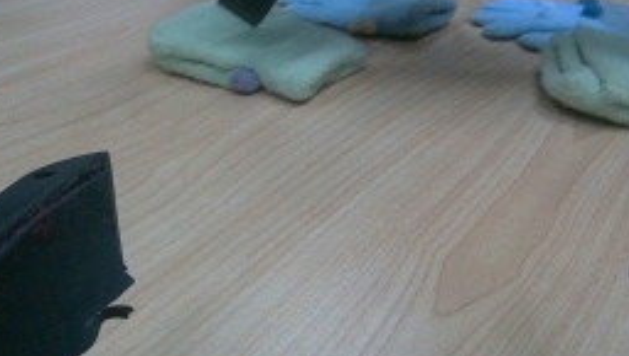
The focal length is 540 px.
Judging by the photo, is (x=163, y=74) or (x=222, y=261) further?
(x=163, y=74)

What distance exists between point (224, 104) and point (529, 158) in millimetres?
149

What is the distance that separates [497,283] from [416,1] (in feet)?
0.76

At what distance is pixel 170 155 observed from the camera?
0.24 metres

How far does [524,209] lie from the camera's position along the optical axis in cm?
20.2

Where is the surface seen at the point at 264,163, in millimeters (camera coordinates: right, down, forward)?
(-22, -6, 231)

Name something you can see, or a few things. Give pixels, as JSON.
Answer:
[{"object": "blue glove", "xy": [571, 15]}]

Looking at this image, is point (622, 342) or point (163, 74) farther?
point (163, 74)

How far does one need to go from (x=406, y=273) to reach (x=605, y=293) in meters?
0.06

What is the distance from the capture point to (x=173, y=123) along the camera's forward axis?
25.9 cm

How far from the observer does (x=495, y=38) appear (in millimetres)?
335

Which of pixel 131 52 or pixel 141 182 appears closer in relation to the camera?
pixel 141 182

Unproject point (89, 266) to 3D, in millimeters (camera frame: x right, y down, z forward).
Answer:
(-35, 14, 84)

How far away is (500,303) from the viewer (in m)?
0.17

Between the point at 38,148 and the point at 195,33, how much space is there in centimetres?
10.3

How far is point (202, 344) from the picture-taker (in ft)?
0.51

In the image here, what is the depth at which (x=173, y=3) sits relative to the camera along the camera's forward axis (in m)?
0.41

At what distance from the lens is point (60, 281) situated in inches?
2.98
